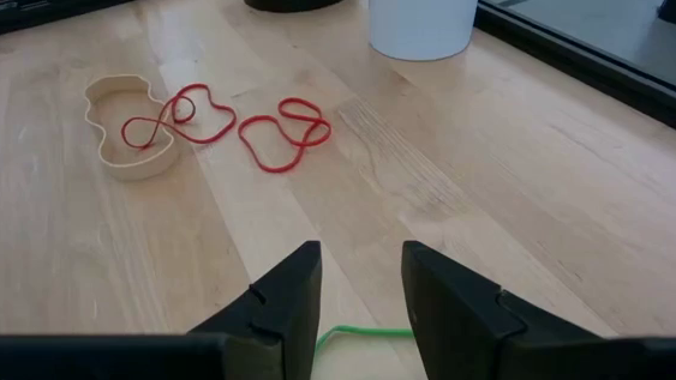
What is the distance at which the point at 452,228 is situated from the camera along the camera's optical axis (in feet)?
0.760

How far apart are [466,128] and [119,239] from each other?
9.87 inches

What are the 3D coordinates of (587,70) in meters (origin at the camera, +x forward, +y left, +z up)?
(0.317, -0.199, 0.096)

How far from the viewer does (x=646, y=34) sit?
6.469 ft

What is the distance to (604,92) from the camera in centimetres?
30.9

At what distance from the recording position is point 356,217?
0.240m

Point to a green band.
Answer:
[356, 361]

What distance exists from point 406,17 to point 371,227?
19.7 cm

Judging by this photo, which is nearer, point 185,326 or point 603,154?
point 185,326

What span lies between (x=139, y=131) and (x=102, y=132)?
0.107 ft

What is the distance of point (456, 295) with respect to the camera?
0.240 feet

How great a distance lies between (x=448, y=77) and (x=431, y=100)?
3.7cm

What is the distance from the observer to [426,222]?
23.5cm

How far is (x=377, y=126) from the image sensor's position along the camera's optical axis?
0.299 m

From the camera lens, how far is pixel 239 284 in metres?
0.213

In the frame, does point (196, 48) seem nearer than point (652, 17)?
Yes

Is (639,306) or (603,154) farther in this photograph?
(603,154)

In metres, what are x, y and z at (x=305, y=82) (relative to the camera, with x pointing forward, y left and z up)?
(0.347, 0.029, 0.097)
